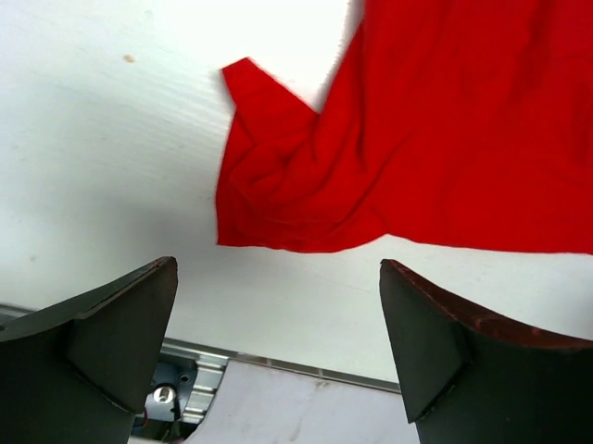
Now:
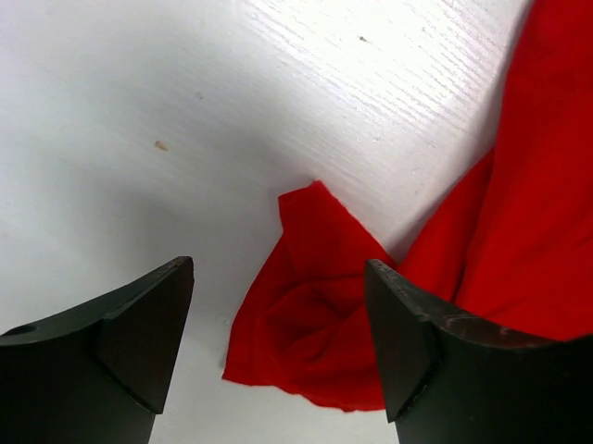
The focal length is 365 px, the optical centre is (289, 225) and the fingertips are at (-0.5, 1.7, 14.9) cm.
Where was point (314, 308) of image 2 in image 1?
[271, 160]
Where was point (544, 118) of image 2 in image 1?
out of view
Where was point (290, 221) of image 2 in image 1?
[237, 94]
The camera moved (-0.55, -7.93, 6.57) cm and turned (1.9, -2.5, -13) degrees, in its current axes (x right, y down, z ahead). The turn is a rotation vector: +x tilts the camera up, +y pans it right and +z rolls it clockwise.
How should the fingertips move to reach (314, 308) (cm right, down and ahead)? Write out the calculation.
In image 1: (271, 160)
Lens distortion: small
Without the rotation = (271, 160) rotated by (-1.9, 2.5, 13) degrees = (300, 172)
Parallax in y = 172 − 308 = -136 px
Pixels from centre = 172 − 225 = -53 px
Depth = (focal length × move down − pixels from centre × move ahead) ÷ parallax = (365 × (-7.93) − (-53) × 6.57) ÷ (-136) = (-2894.45 − (-348.21)) ÷ (-136) = -2546.24 ÷ (-136) = 18.7 cm
Right of the camera = (x − centre x) × depth ÷ focal length = (314 − 289) × 18.7 ÷ 365 = 1.3 cm
Down from the camera = (y − centre y) × depth ÷ focal length = (308 − 225) × 18.7 ÷ 365 = 4.3 cm
From the fingertips = (right, down, depth) − fingertips = (1.3, 4.3, 18.7) − (-0.5, 1.7, 14.9) = (1.8, 2.6, 3.8) cm
Would the fingertips close on that exact spot? no
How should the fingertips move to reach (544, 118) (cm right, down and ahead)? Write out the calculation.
In image 1: out of view, so can't triangulate
Depth by eye ≈ 15.0 cm
Right of the camera ≈ 10.6 cm
Down from the camera ≈ -4.5 cm
From the fingertips = (right, down, depth) − fingertips = (10.6, -4.5, 15.0) − (-0.5, 1.7, 14.9) = (11.1, -6.2, 0.1) cm
Would the fingertips close on that exact spot? no
